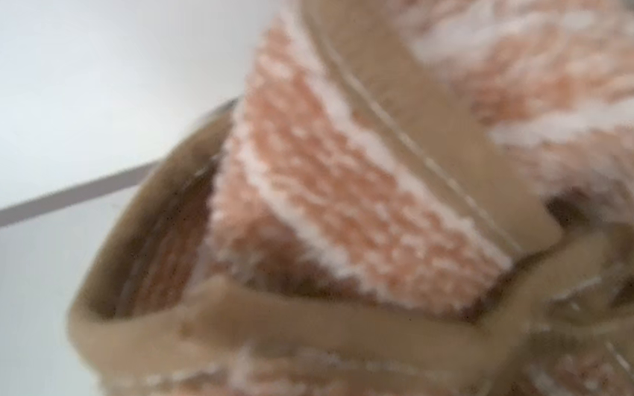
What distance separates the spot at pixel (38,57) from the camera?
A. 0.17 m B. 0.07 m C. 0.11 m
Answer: B
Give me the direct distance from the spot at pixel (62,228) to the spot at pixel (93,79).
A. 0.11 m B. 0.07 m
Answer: B
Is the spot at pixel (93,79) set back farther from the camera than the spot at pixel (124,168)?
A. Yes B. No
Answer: B
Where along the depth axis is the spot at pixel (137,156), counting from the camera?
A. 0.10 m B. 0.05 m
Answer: A
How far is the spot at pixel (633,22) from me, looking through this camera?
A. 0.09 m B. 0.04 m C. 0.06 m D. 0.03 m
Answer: C
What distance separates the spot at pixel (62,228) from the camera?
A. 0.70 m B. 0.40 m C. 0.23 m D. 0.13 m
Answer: D
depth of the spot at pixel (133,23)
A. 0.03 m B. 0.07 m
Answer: B
